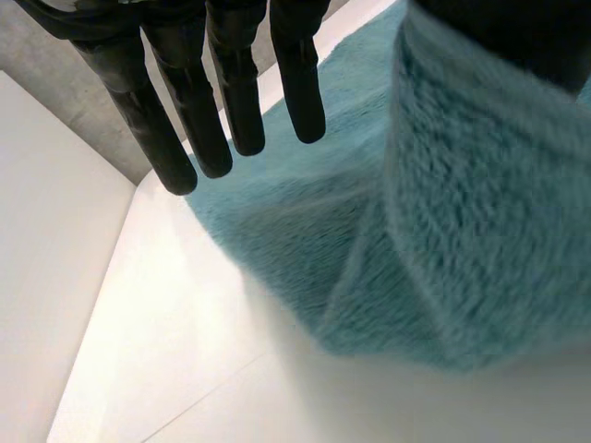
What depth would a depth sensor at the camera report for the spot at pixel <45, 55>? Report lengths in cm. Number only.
53.2
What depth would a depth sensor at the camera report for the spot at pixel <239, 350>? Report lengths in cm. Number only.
17.5
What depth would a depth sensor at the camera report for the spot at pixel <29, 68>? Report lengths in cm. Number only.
53.5
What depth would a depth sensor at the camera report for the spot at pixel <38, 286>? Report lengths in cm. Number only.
33.1
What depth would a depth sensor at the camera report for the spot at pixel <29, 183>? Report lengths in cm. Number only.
41.6
